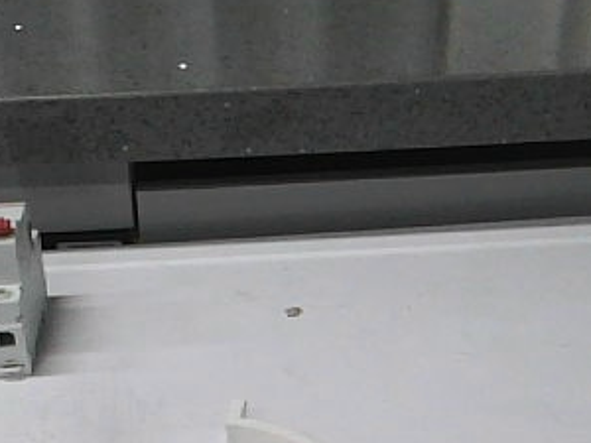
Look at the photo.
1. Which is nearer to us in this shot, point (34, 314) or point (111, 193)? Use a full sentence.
In the comparison between point (34, 314) and point (111, 193), the closer to the camera is point (34, 314).
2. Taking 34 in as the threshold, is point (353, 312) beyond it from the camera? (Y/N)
N.
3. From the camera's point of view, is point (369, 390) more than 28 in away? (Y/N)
N.
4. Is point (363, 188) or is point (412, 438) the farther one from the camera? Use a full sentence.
Comparing point (412, 438) and point (363, 188), the more distant object is point (363, 188).
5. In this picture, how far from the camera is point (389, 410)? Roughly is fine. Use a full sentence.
The photo places point (389, 410) at a depth of 18 in.
